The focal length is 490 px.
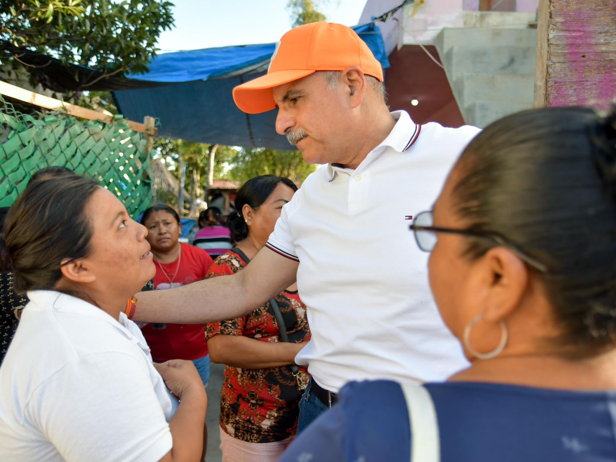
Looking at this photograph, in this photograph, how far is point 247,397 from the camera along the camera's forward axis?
238 centimetres

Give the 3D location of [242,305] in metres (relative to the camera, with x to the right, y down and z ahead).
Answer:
(-0.27, 0.31, 2.01)

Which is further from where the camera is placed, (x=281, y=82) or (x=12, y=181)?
(x=12, y=181)

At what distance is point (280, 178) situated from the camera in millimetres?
3040

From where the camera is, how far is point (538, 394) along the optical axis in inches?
25.7

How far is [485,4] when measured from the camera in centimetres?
765

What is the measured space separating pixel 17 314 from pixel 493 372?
255 centimetres

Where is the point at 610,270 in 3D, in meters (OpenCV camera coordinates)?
(0.38, 0.05, 0.63)

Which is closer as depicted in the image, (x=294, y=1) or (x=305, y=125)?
(x=305, y=125)

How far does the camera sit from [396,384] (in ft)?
2.24

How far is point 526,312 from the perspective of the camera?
0.69m

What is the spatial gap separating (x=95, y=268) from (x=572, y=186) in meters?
1.31

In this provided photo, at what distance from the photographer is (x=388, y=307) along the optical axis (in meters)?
1.54

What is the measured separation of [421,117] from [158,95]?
13.3ft

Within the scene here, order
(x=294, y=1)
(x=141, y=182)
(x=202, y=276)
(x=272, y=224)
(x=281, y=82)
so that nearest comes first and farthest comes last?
(x=281, y=82) < (x=272, y=224) < (x=202, y=276) < (x=141, y=182) < (x=294, y=1)

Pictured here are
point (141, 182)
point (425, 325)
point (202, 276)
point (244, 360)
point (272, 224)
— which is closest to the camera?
point (425, 325)

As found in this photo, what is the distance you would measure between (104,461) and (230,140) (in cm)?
807

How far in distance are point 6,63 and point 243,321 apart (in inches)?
176

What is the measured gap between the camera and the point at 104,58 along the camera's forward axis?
17.4 feet

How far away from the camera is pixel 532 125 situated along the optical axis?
673mm

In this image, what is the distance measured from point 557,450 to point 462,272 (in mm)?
261

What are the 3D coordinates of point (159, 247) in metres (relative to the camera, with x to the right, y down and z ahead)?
(-1.23, 0.13, 4.05)

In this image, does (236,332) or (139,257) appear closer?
(139,257)
